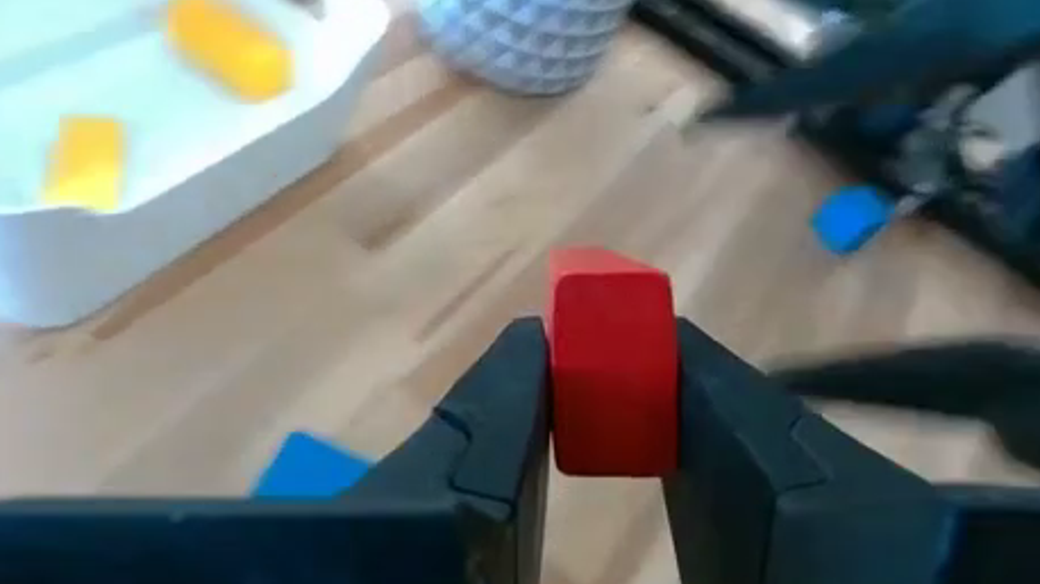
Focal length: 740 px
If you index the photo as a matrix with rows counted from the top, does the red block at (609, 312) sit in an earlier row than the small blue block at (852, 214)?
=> no
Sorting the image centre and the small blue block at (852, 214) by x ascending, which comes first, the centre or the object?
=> the centre
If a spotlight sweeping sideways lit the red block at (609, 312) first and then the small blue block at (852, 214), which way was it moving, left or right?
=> right
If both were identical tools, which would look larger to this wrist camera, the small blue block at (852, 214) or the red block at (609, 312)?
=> the red block
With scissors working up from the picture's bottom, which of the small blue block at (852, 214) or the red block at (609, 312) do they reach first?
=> the red block
